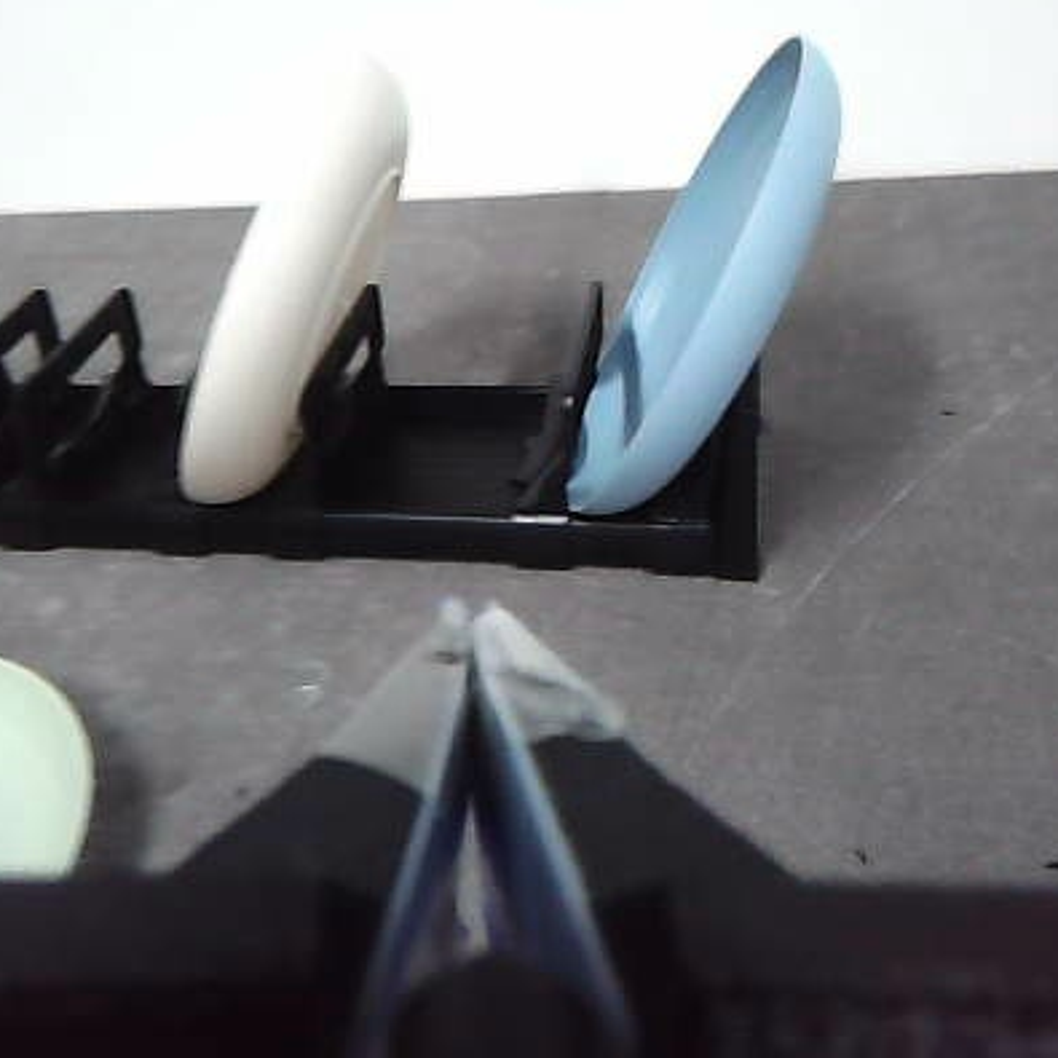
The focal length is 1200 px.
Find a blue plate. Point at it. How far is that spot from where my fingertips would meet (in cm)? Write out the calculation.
Where the fingertips would meet: at (473, 644), depth: about 13.4 cm
Blue plate: at (670, 373), depth: about 38.1 cm
Forward = object depth - fingertip depth = 38.1 - 13.4 = 24.7 cm
Right of the fingertips: about 6.2 cm
Down from the fingertips: about -3.8 cm
Straight-line distance = sqrt(forward^2 + right^2 + down^2) = sqrt(24.7^2 + 6.2^2 + (-3.8)^2) = 25.7 cm
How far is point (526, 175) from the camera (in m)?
0.819
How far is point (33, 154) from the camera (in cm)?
86.9
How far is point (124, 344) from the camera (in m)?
0.579
